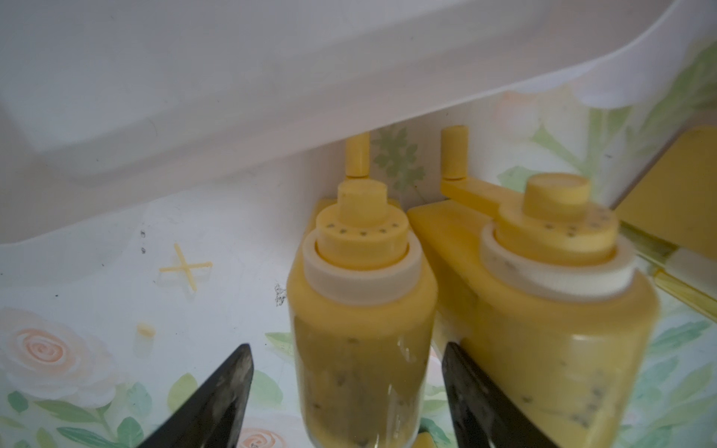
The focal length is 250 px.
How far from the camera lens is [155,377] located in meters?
0.193

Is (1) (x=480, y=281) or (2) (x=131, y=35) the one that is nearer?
(1) (x=480, y=281)

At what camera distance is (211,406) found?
2.68 inches

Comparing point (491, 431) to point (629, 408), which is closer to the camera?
point (491, 431)

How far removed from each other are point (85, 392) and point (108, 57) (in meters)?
0.243

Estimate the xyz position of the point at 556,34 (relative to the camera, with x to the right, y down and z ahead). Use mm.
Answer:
(84, -70, 102)

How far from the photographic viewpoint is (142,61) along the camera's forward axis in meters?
0.111

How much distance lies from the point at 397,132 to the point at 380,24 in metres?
0.042

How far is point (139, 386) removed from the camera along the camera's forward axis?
0.197 meters

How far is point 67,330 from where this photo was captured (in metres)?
0.177

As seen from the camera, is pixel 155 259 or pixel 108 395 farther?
pixel 108 395

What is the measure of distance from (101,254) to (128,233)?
0.026 metres

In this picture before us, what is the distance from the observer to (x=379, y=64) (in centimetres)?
11.1

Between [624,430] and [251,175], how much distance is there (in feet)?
1.119

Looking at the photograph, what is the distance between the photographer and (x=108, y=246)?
0.150m

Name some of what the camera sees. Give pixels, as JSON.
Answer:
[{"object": "yellow sharpener", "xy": [360, 311]}]

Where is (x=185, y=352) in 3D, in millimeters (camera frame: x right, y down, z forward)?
(-120, 92, 182)

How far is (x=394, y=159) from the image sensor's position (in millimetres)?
127
